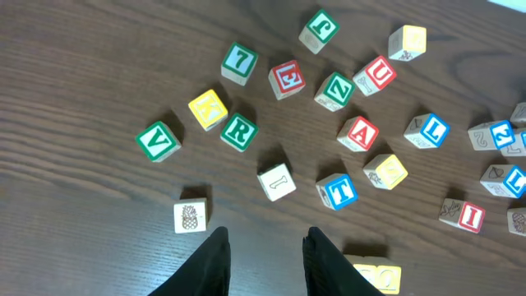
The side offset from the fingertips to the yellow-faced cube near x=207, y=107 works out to 6 centimeters to the left.
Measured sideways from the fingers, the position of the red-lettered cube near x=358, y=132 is 10 centimeters to the right.
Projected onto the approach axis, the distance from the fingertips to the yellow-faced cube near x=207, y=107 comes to 19 centimeters.
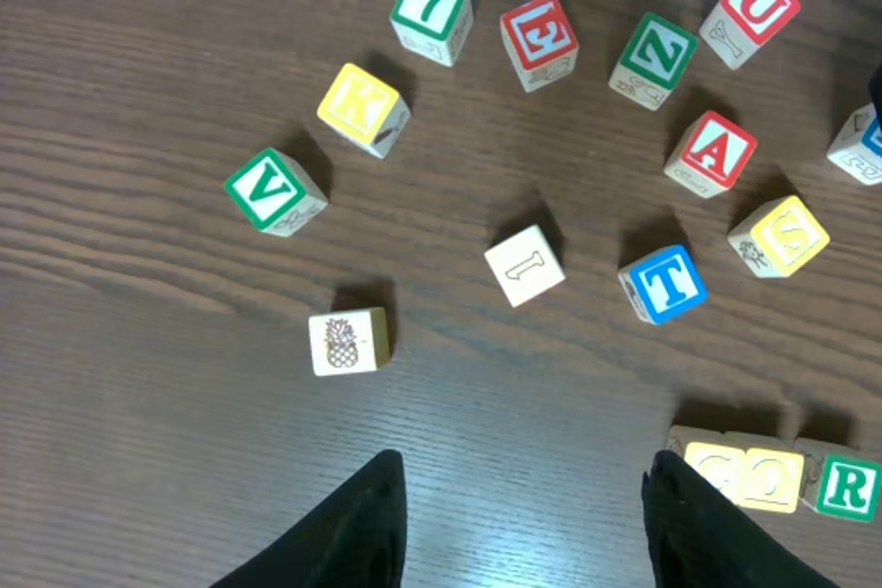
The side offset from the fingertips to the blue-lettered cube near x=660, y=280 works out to 7 centimeters to the right.
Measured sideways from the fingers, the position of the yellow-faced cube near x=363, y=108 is 7 centimeters to the left.
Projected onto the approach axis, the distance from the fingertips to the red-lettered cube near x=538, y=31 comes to 21 centimeters.
